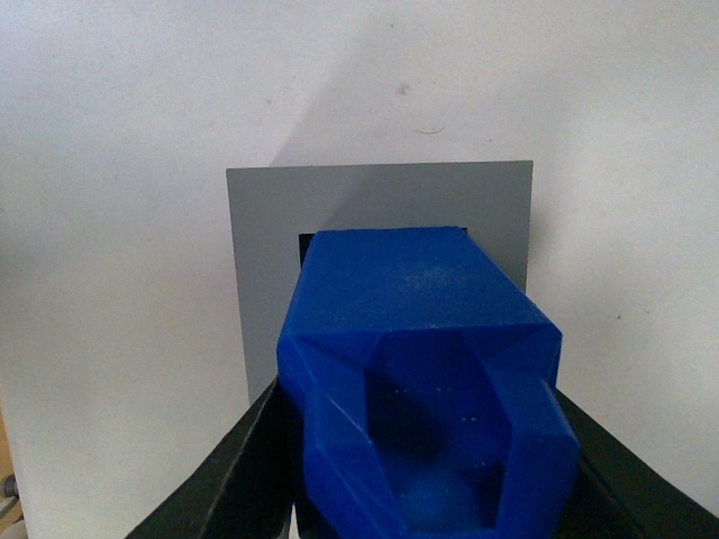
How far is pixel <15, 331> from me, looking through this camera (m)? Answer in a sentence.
It's 0.210 meters away.
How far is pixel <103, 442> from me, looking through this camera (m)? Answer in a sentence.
It's 0.225 meters away.
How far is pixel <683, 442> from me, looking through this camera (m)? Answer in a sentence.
It's 0.259 meters away.
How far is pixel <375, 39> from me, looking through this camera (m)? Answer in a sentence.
It's 0.198 meters away.
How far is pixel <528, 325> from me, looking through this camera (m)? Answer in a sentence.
It's 0.074 meters away.
